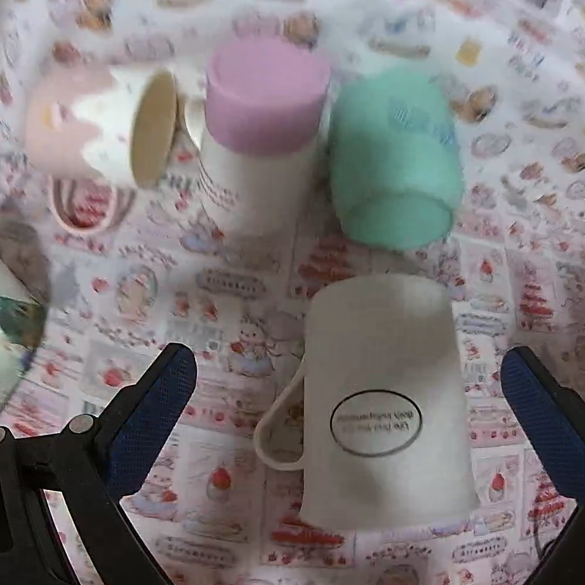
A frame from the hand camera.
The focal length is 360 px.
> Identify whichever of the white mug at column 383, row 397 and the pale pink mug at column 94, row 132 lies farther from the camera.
the pale pink mug
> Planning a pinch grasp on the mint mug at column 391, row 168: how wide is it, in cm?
about 8.3 cm
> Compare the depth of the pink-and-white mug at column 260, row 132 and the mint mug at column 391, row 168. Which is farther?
the mint mug
